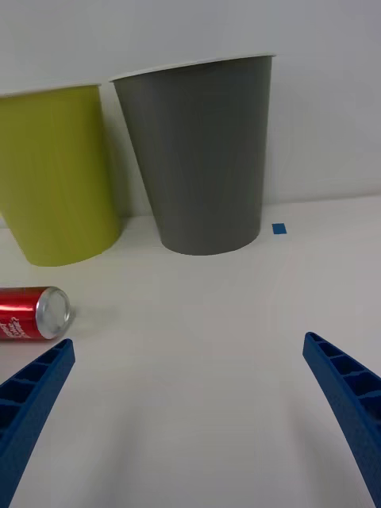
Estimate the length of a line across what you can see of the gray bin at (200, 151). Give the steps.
Physical span ≈ 22.7 cm
Edge pixels: (191, 64), (222, 251)
Span in pixels = sqrt((222 - 191)^2 + (251 - 64)^2) = 190 px
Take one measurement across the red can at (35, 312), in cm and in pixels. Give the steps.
Physical span ≈ 5.1 cm
Edge pixels: (35, 287), (35, 339)
Span in pixels = 339 - 287 = 52 px
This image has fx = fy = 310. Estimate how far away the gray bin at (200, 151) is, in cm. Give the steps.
Distance from the camera = focal length * physical span / span in pixels = 310 * 22.7 / 190 = 37.0 cm
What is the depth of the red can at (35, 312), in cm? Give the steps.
Distance from the camera = focal length * physical span / span in pixels = 310 * 5.1 / 52 = 30.4 cm
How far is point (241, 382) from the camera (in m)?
0.25
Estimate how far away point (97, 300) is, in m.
0.37
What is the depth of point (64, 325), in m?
0.33
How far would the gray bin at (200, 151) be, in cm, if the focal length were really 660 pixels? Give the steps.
Distance from the camera = focal length * physical span / span in pixels = 660 * 22.7 / 190 = 78.9 cm
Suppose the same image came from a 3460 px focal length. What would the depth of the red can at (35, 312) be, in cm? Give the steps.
Distance from the camera = focal length * physical span / span in pixels = 3460 * 5.1 / 52 = 339.3 cm
